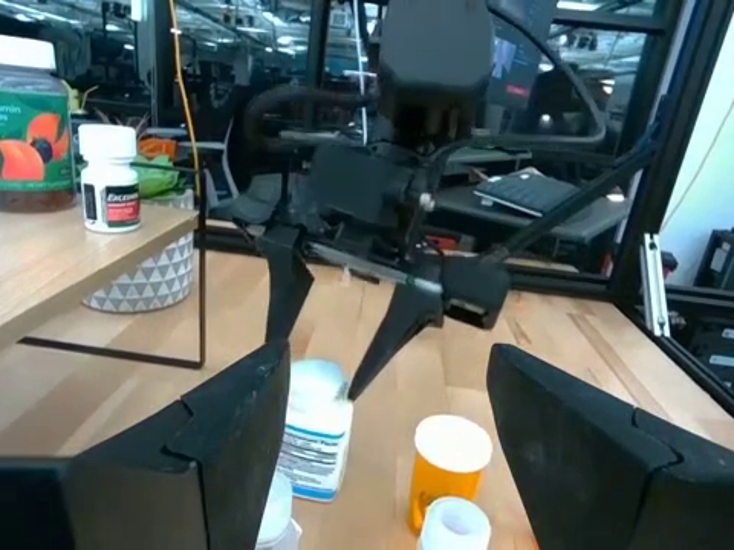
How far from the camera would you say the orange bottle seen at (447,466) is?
around 28.0 cm
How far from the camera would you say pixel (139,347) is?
around 47.4 cm
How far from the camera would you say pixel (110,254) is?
around 28.6 cm
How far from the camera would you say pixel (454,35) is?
around 24.7 cm
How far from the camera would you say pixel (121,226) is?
around 32.4 cm
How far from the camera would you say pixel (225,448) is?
around 6.8 cm
